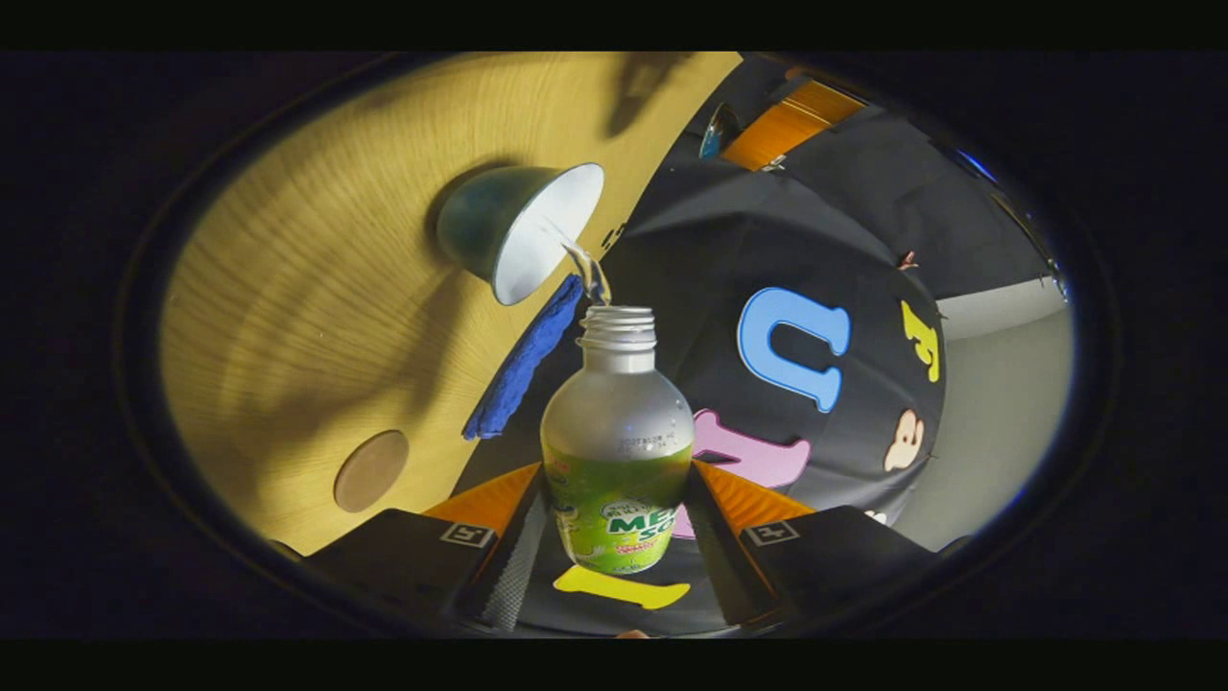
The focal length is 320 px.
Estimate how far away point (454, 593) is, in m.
0.05
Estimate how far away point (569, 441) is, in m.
0.11
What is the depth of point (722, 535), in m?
0.09
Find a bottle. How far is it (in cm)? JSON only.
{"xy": [616, 420], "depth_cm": 10.7}
